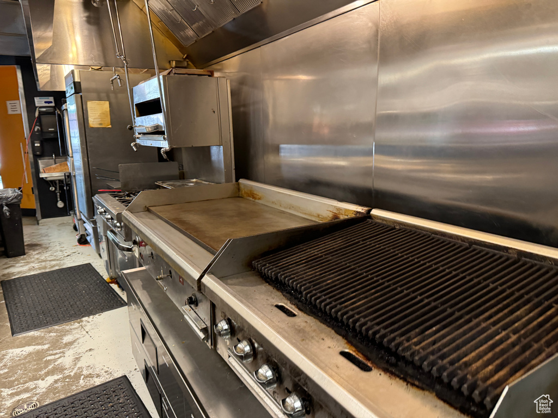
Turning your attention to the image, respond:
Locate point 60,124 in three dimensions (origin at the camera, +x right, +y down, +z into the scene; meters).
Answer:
(-3.69, -1.43, 6.05)

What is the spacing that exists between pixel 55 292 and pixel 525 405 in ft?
13.0

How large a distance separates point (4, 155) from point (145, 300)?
19.5ft

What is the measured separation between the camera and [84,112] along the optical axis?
3.54 metres

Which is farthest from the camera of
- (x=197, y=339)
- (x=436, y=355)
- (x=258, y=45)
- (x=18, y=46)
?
(x=18, y=46)

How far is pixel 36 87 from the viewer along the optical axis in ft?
19.7

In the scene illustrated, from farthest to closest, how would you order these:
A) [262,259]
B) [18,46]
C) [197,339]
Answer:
[18,46] > [197,339] > [262,259]

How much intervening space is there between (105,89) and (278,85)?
2.12 metres

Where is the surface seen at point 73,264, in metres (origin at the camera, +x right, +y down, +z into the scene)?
(-2.45, 0.66, 4.26)

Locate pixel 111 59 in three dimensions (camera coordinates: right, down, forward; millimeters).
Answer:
(-1756, -1573, 3768)

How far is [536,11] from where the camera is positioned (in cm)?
115

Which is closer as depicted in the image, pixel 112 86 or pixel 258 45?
pixel 258 45

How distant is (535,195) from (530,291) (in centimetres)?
47

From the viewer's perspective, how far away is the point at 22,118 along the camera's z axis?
19.8ft

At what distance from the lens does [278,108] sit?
2.49 meters

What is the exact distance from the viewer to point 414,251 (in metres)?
1.22

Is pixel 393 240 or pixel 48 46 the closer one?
pixel 393 240

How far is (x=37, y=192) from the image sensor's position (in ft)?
20.3

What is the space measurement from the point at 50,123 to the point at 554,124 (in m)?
6.76

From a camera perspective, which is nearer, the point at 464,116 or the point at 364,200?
the point at 464,116

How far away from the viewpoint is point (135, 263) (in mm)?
2904

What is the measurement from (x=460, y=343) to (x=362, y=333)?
0.21 metres

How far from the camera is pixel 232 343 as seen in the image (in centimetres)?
112
